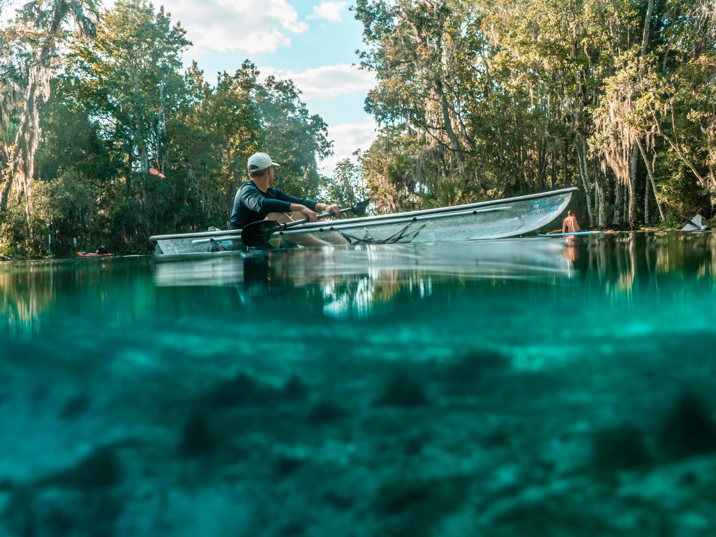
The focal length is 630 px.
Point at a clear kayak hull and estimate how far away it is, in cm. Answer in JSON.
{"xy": [402, 225], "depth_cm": 468.6}
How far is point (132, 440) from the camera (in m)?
1.389
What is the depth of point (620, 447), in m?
1.352
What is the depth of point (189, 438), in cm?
139.2
